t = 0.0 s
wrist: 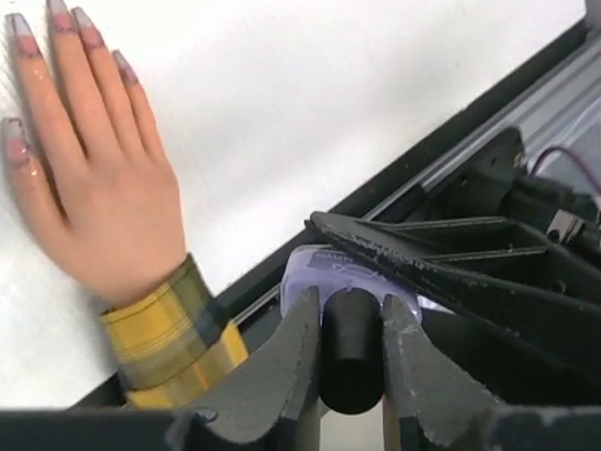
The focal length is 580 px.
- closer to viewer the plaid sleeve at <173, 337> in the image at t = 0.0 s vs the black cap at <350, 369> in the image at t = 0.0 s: The black cap
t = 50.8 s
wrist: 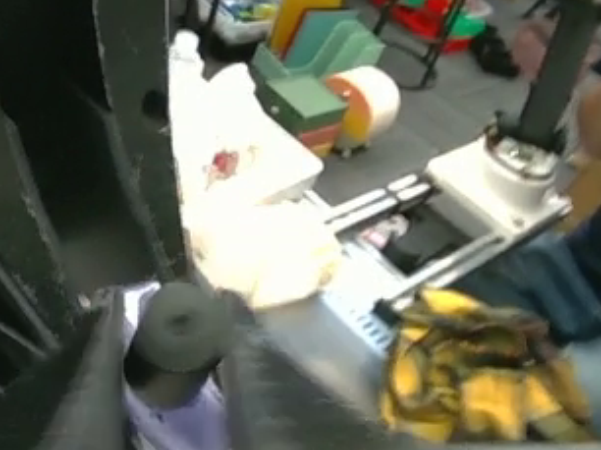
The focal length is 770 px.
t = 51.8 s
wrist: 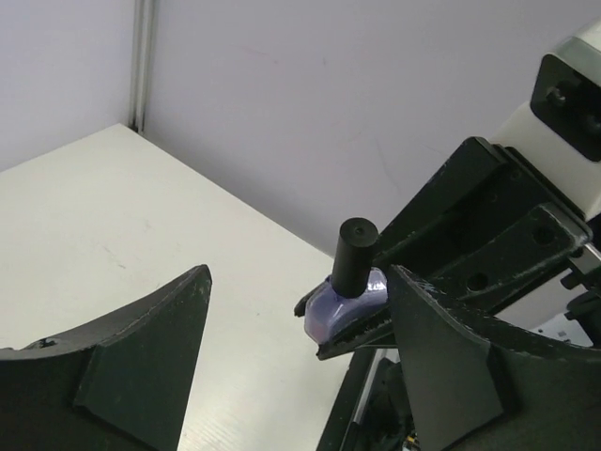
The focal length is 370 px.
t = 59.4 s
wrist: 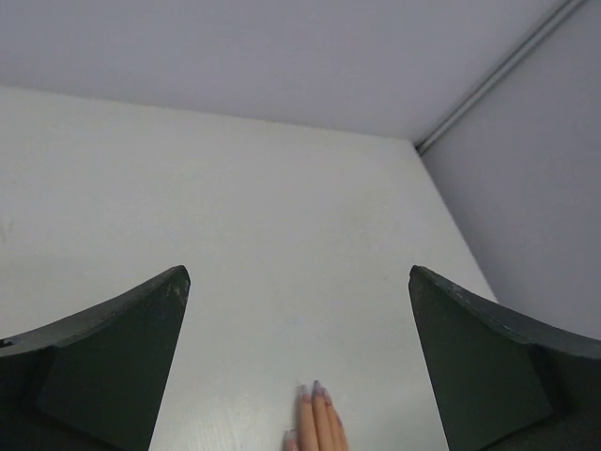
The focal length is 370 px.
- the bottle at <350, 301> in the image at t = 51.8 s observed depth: 15.9 centimeters
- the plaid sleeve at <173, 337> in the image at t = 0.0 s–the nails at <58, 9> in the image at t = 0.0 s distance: 20.0 centimeters
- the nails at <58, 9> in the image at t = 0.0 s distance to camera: 33.4 centimeters
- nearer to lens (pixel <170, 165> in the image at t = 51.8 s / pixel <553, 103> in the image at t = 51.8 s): Pixel <553, 103> in the image at t = 51.8 s
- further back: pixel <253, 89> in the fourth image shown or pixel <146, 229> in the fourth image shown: Pixel <253, 89> in the fourth image shown
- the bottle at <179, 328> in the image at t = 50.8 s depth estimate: 12.4 centimeters
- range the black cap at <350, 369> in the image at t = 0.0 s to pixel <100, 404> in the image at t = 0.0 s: 34.4 centimeters
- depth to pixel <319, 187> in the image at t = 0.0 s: 47.0 centimeters
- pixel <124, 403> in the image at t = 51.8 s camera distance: 8.1 centimeters
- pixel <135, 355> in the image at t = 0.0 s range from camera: 37.1 centimeters
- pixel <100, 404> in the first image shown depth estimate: 41.2 centimeters
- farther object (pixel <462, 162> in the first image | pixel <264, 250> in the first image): Pixel <462, 162> in the first image
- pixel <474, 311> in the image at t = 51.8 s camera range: 9.8 centimeters
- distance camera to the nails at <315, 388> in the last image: 48.6 centimeters
